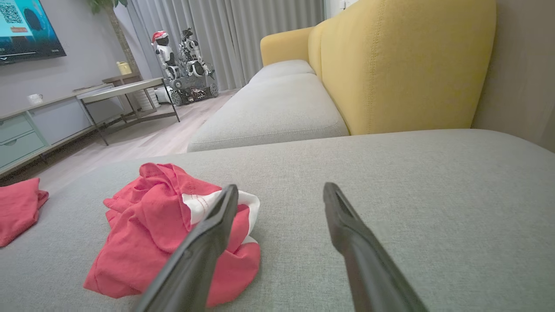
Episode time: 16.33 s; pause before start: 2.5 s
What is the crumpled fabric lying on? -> The crumpled fabric is lying on the grey seat of the sofa.
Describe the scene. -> A gripper reaches over a light grey sofa with a yellow back, where crumpled red fabric is lying. Behind it are a low table, a cabinet, a screen on the wall and grey curtains. Robot-like machines stand near the curtains, one with a red and white hat.
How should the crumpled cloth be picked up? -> Pinch a raised fold and lift gently.
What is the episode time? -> The episode time is 16.33 s.
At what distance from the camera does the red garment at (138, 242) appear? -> about 194 millimetres
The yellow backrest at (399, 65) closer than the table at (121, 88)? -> yes
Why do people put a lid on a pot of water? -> A lid traps heat so the water boils faster.
